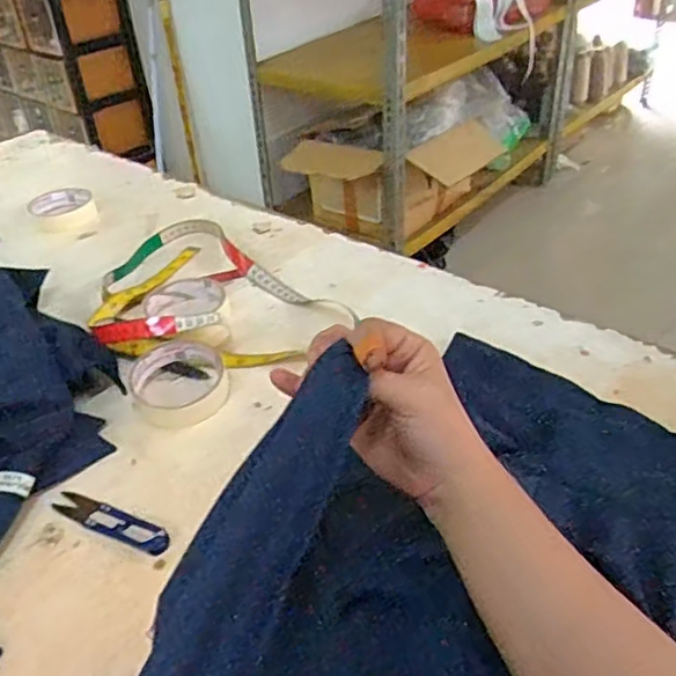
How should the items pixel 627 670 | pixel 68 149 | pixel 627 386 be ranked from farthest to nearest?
1. pixel 68 149
2. pixel 627 386
3. pixel 627 670

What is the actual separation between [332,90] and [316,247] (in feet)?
3.597

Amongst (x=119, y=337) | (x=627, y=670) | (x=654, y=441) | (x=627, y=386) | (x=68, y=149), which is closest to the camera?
(x=627, y=670)

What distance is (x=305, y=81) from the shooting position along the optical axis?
1793 millimetres

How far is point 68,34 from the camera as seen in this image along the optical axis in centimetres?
204.5

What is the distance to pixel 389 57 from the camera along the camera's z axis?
1.567m

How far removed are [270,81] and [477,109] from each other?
0.613 metres

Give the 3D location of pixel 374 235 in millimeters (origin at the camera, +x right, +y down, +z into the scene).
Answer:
(100, -281, 1874)

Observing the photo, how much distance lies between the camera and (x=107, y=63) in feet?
6.971

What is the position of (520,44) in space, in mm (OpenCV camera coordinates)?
(526, -846, 1969)

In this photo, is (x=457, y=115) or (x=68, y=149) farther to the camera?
(x=457, y=115)

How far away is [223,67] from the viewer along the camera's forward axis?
194.2 cm

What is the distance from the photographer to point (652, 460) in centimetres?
49.9

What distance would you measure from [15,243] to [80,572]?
0.533 m

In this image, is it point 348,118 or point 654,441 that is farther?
point 348,118

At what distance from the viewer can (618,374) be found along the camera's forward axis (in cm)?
57.9

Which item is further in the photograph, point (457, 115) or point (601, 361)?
point (457, 115)

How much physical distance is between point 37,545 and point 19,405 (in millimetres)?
119

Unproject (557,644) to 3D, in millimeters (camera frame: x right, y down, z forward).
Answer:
(106, 147, 329)

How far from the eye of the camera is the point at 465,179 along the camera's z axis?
6.637ft

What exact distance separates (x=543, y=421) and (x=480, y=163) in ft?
5.288

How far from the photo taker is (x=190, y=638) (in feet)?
1.086

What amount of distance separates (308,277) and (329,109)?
1160mm
